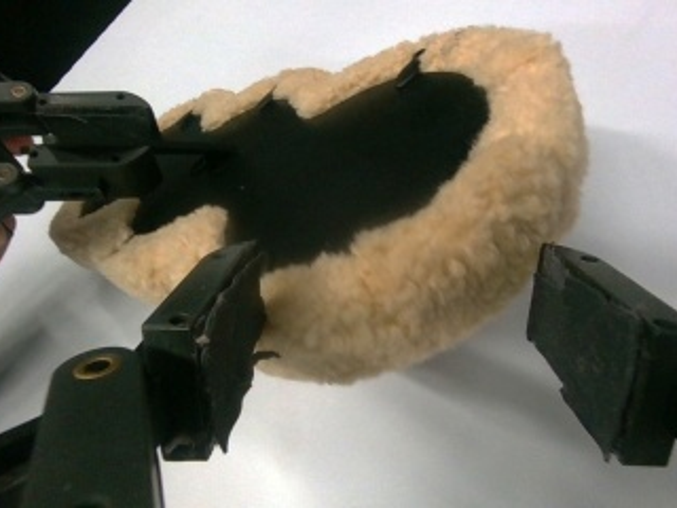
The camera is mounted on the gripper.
Seen from the camera, the spot at [474, 432] lies at a depth of 6 in.
The spot at [244, 403] sits 8 in from the camera.
Straight-line distance, the spot at [111, 117] to the spot at [326, 204]: 4 in.
Between the spot at [474, 432] and the spot at [87, 288], the distance is 10 in.
